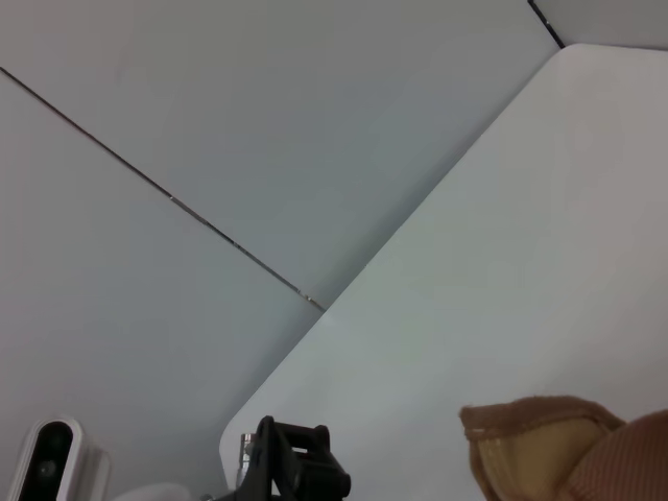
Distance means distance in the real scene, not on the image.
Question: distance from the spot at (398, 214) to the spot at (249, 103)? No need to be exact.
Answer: About 22 cm.

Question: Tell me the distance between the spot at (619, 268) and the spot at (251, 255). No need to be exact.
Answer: About 38 cm.

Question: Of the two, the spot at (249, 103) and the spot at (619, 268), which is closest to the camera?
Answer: The spot at (619, 268).

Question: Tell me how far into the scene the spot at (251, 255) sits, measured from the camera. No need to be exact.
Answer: About 70 cm.

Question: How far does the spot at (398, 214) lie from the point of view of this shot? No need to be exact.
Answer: About 74 cm.

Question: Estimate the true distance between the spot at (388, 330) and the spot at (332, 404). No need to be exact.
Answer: About 9 cm.

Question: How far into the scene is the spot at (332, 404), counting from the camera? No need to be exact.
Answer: About 61 cm.

